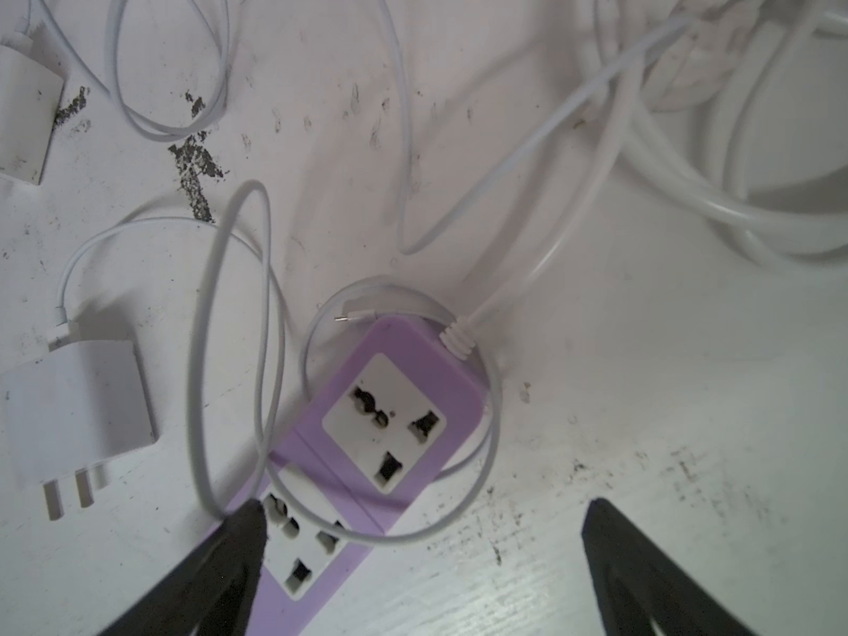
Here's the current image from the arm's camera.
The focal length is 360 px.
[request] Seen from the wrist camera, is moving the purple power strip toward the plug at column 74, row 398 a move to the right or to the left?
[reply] left
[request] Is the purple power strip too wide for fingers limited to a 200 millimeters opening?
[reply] No
